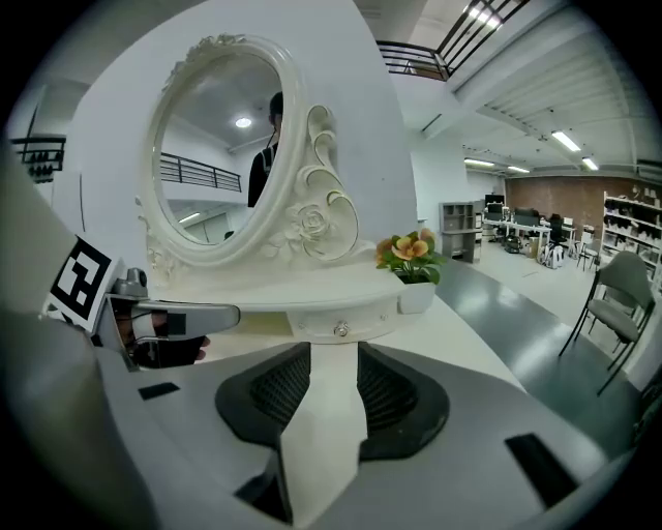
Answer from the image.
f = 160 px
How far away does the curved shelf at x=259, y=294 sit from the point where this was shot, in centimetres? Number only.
24.4
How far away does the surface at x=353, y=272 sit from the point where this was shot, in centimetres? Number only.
27.3
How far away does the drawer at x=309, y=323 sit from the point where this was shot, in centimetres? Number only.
22.3
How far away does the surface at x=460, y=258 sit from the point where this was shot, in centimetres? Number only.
281.3
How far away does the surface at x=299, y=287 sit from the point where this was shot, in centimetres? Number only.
25.1
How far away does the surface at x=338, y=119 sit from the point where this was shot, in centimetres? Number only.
25.0
